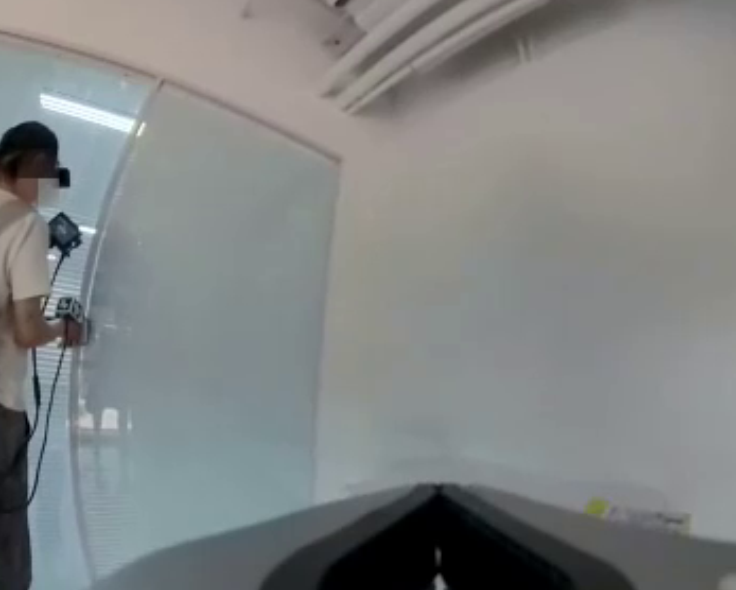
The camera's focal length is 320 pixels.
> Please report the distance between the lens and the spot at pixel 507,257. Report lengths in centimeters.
117
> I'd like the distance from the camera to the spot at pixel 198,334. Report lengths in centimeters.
128
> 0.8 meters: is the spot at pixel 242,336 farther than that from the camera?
yes
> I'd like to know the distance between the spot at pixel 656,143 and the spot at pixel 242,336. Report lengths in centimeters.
179
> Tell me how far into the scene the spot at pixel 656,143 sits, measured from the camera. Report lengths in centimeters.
80
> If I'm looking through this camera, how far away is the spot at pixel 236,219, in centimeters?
146
